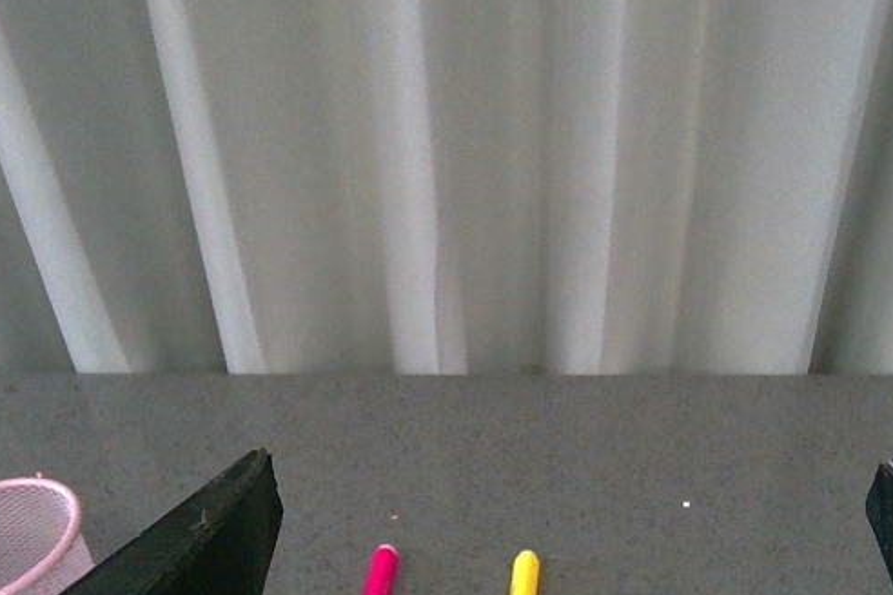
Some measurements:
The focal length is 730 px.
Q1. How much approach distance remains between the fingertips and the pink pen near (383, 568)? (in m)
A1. Estimated 0.227 meters.

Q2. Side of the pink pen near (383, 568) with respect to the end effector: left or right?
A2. left

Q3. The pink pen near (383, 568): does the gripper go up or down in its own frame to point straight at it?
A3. Move the gripper down.

